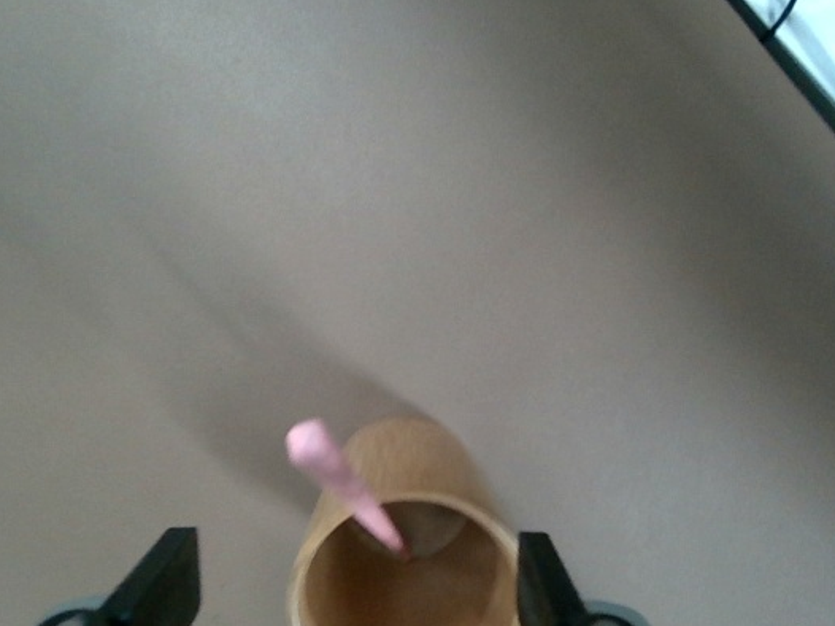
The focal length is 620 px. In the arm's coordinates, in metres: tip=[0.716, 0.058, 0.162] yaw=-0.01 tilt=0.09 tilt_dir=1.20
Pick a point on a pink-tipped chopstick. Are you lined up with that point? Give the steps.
Pink-tipped chopstick: pixel (345, 488)
Spot straight below the gripper: (367, 485)
Error right in the image ≈ -0.004 m
Error up in the image ≈ 0.022 m
Image right, in the arm's axes = (cos(yaw), sin(yaw)) = (cos(-0.01), sin(-0.01)) = (1.000, -0.010)
Image up, in the arm's axes = (-sin(yaw), cos(yaw)) = (0.010, 1.000)
Move = error right · image right + error up · image up = -0.004 · (1.000, -0.010) + 0.022 · (0.010, 1.000) = (-0.004, 0.022) m
Target = tip + move = (0.716, 0.058) + (-0.004, 0.022) = (0.712, 0.080) m
Distance to move = √((-0.004)² + 0.022²) = 0.022 m
Lined up (within 0.02 m)? 0.022 ≥ 0.02, so no
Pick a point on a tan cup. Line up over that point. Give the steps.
Tan cup: pixel (404, 618)
Spot straight below the gripper: (367, 485)
Error right in the image ≈ 0.014 m
Error up in the image ≈ -0.067 m
Image right, in the arm's axes = (cos(yaw), sin(yaw)) = (cos(-0.01), sin(-0.01)) = (1.000, -0.010)
Image up, in the arm's axes = (-sin(yaw), cos(yaw)) = (0.010, 1.000)
Move = error right · image right + error up · image up = 0.014 · (1.000, -0.010) + (-0.067) · (0.010, 1.000) = (0.013, -0.067) m
Target = tip + move = (0.716, 0.058) + (0.013, -0.067) = (0.729, -0.009) m
Distance to move = √(0.013² + (-0.067)²) = 0.068 m
Lined up already (within 0.02 m)? 0.068 ≥ 0.02, so no
